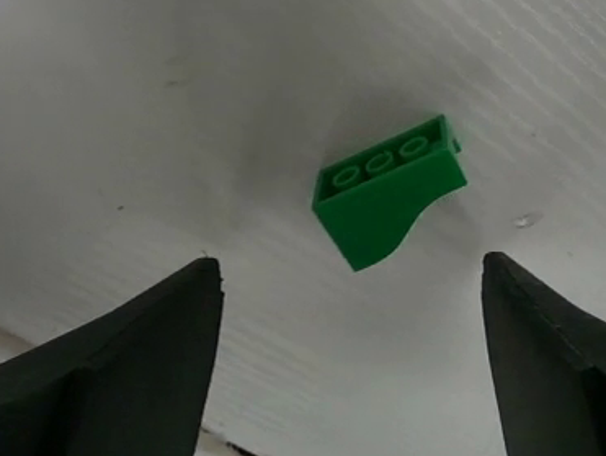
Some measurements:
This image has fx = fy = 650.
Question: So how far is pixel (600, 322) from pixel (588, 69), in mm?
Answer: From pixel (600, 322) to pixel (588, 69) it is 57 mm.

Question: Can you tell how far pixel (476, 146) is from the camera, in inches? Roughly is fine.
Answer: Looking through the camera, pixel (476, 146) is about 5 in away.

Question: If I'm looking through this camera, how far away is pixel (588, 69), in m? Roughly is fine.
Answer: Pixel (588, 69) sits 0.13 m from the camera.

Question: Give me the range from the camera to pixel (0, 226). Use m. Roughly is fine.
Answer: The distance between the lens and pixel (0, 226) is 0.17 m.

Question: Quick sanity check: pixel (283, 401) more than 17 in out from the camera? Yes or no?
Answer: no

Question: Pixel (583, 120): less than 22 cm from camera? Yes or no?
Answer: yes

